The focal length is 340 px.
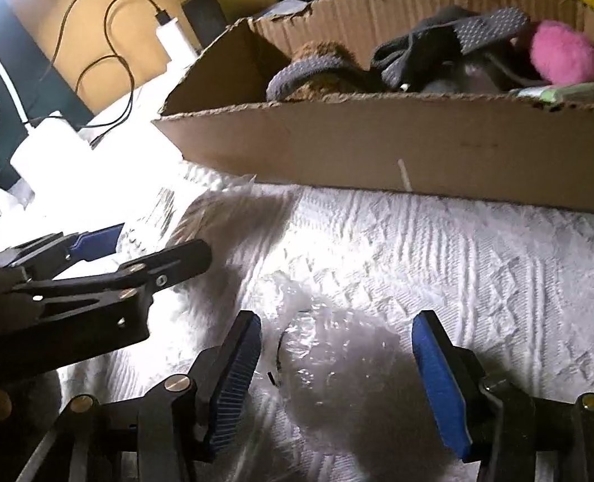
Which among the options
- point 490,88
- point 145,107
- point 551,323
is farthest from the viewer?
point 145,107

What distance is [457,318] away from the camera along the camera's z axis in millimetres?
128

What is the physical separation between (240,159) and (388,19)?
140mm

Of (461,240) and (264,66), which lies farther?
(264,66)

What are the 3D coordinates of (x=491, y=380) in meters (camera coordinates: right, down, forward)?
(0.048, 0.037, 0.072)

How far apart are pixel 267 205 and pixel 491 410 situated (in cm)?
16.5

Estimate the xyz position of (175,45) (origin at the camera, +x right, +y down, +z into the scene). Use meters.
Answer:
(-0.145, -0.218, 0.328)

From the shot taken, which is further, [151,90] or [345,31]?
[151,90]

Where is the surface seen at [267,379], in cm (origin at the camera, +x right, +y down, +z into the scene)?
(-1.4, 6.2, 14.5)

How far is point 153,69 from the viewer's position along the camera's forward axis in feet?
1.326

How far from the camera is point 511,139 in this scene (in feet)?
0.346

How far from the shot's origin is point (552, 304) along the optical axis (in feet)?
0.368

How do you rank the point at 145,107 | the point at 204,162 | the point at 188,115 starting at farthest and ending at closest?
the point at 145,107 → the point at 204,162 → the point at 188,115

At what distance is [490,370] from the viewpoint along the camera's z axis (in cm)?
11.1

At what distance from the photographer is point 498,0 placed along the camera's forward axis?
0.147 m

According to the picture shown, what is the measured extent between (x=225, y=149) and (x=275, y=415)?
0.460 ft

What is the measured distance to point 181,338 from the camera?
175mm

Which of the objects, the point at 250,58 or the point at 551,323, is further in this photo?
the point at 250,58

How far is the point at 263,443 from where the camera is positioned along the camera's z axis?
129mm

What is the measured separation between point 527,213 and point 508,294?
4.5 cm

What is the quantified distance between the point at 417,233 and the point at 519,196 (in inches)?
2.11

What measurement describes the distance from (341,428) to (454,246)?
0.095 metres

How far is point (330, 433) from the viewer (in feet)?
0.397
